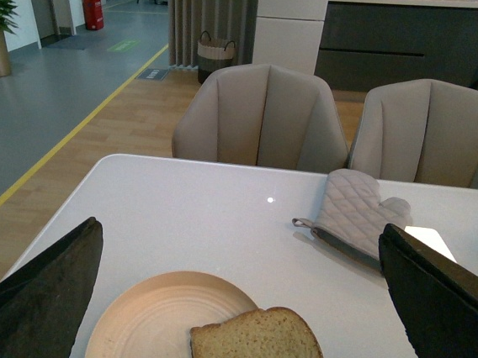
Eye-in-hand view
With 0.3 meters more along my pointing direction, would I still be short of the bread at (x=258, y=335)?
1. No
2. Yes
1
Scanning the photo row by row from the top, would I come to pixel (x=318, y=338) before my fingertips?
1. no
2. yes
1
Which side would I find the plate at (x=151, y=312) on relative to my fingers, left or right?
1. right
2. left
2
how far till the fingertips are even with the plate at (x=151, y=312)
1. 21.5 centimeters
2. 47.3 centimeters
1
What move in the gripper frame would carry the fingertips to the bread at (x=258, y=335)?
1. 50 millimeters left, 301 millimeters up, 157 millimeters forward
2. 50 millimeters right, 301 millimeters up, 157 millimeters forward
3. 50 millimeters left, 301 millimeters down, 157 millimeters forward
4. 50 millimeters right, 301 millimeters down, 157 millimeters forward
4
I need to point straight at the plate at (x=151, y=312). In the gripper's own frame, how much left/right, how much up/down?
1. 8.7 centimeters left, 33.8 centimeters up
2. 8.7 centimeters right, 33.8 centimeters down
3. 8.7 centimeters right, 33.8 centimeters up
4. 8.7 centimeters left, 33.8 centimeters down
4
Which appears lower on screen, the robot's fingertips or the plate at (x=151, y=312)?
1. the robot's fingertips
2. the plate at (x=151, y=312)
2
